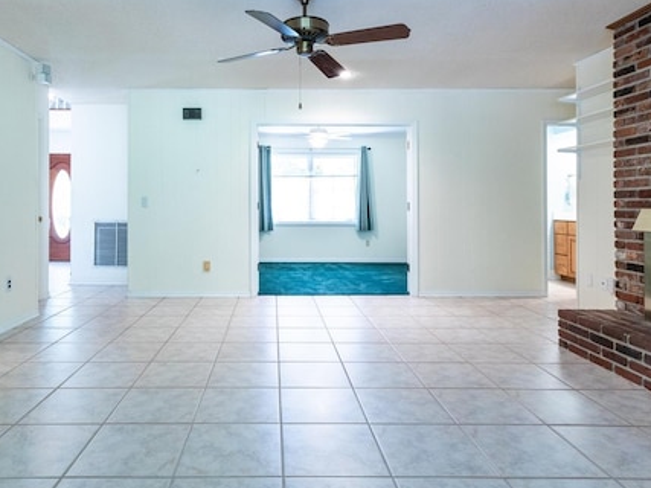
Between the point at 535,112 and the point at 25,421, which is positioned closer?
the point at 25,421

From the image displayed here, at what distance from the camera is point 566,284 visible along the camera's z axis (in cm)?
620

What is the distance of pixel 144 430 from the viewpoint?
1989 mm

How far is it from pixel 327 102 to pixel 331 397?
3.49 metres

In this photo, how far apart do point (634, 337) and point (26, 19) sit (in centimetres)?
439

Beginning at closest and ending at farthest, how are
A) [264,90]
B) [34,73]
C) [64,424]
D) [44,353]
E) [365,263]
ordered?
1. [64,424]
2. [44,353]
3. [34,73]
4. [264,90]
5. [365,263]

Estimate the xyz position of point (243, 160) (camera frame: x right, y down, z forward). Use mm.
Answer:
(-932, -934, 4872)

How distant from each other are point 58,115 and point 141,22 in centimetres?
541

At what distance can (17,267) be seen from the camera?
3.65 metres

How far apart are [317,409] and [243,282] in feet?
9.49

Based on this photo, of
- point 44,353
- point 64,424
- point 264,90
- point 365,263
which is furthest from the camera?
point 365,263

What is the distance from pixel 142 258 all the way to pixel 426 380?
3458mm

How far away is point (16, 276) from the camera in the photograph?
364 cm

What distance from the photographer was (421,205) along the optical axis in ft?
16.7

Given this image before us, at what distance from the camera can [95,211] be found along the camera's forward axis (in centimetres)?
558

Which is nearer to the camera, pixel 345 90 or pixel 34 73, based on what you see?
pixel 34 73

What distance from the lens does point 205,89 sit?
15.5 ft

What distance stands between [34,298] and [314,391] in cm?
300

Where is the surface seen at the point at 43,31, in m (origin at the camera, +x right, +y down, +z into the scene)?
(-2.12, -1.60, 3.09)

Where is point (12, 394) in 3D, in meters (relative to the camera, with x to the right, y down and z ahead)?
(-1.68, 0.80, 2.32)

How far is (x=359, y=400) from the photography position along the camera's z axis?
7.84ft

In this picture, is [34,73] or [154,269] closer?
[34,73]

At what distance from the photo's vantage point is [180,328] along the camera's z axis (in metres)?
3.68
